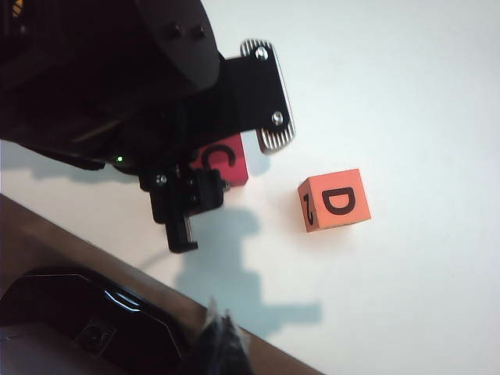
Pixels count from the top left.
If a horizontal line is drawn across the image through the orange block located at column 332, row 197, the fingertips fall below it.
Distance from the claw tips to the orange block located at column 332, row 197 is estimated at 25.7 centimetres.
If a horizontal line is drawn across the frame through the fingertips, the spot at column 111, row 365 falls below it.
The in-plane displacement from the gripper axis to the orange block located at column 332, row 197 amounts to 7.9 centimetres right and 10.4 centimetres down.
